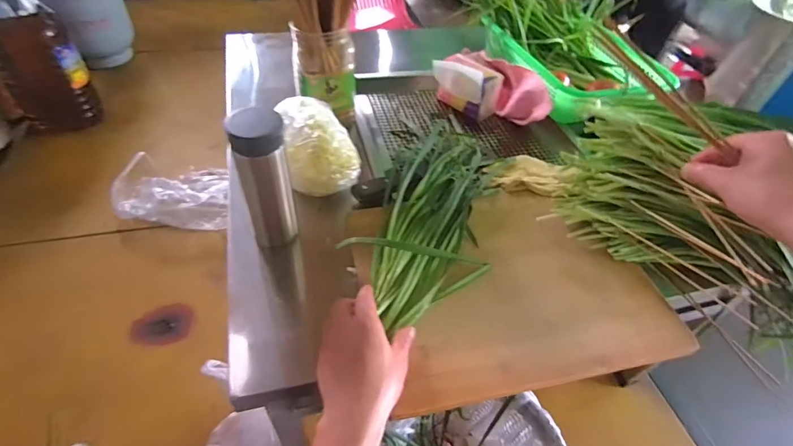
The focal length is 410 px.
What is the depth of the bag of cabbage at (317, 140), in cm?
65.5
